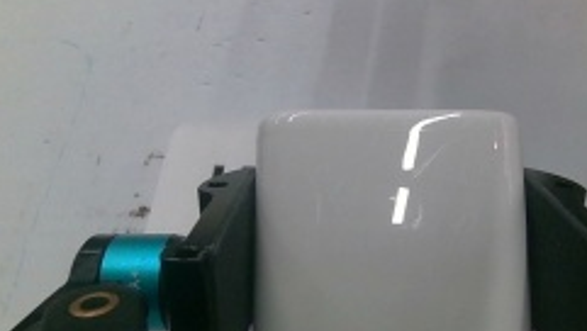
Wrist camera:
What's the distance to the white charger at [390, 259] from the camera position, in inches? It's 3.5 in away.
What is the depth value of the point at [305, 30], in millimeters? I'd estimate 326 mm.
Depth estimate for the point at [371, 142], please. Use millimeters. Around 95 mm.
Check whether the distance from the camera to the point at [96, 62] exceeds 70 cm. nope
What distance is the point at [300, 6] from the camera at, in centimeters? Roughly 33.7 cm from the viewpoint.
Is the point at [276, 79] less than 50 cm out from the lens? yep
